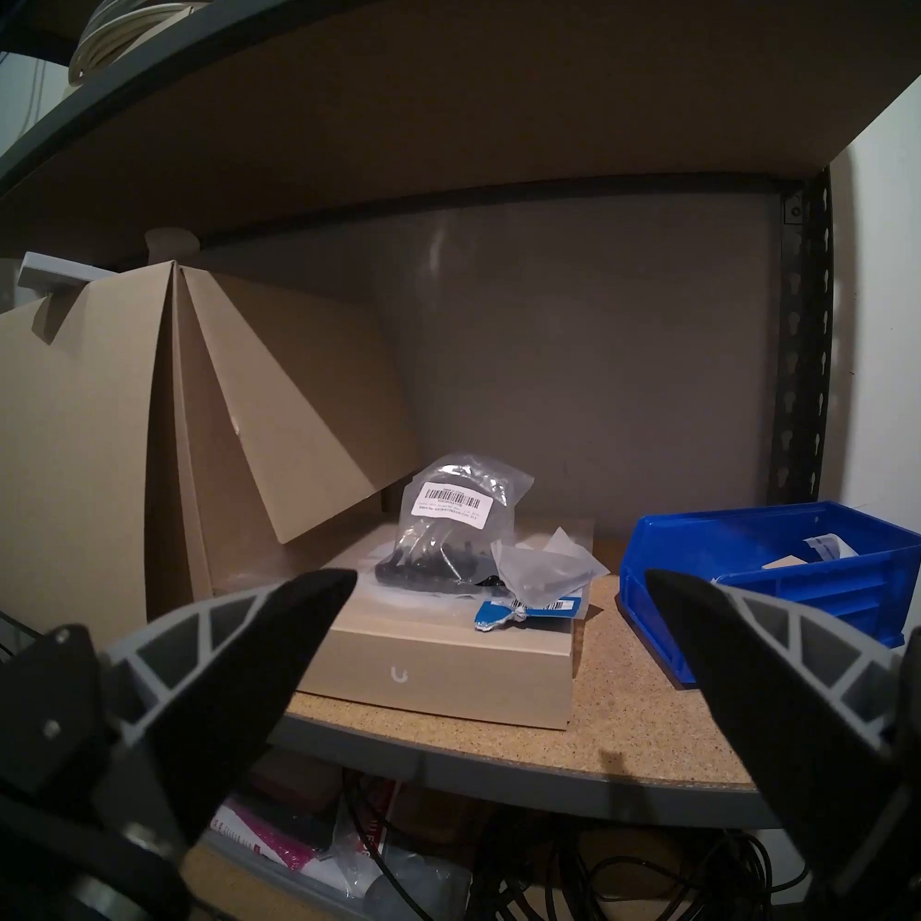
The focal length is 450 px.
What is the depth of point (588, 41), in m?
0.20
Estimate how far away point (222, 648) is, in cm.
6.9
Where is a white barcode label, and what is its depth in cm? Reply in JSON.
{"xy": [440, 500], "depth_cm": 29.5}
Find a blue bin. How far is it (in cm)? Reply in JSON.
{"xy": [724, 548], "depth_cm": 33.4}
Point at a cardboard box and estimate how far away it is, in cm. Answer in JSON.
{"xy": [147, 433], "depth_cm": 23.4}
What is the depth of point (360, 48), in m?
0.20
